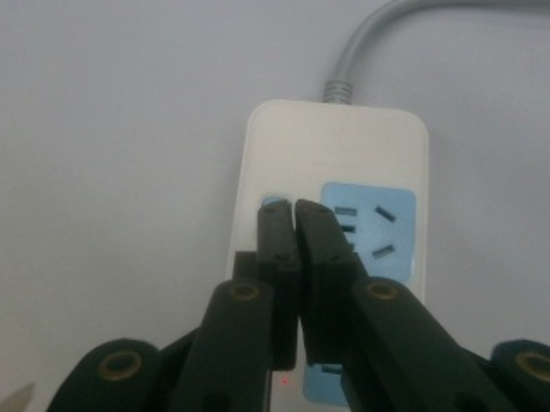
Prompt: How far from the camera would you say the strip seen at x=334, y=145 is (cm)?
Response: 15 cm

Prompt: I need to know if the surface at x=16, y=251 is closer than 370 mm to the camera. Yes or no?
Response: yes

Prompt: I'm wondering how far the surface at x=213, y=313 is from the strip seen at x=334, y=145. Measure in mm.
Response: 99 mm

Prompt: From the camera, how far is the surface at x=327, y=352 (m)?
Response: 0.08 m

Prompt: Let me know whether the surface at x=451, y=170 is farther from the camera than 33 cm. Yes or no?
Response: no

